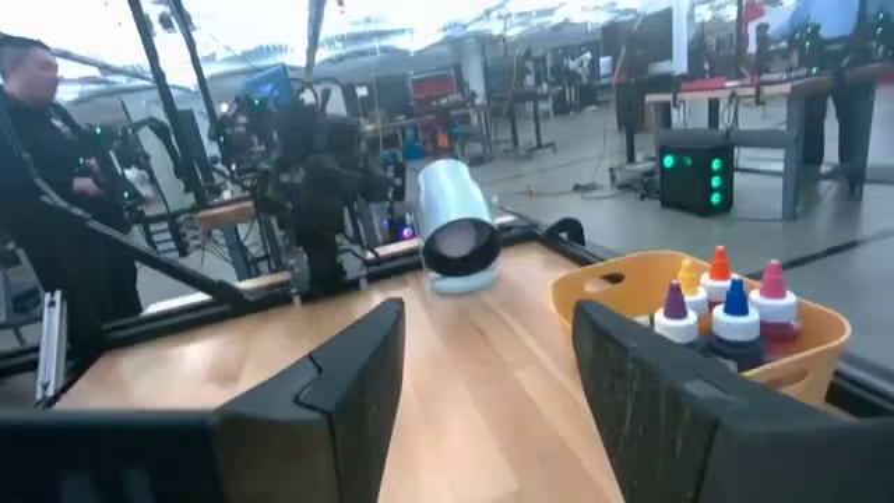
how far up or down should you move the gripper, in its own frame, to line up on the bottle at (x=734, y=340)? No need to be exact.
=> down 0.10 metres
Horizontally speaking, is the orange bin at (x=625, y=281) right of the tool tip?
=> yes
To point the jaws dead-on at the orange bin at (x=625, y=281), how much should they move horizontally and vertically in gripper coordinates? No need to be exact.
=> right 0.17 metres, down 0.14 metres
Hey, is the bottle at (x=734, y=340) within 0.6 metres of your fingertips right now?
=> yes
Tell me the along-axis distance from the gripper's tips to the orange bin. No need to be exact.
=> roughly 0.34 metres
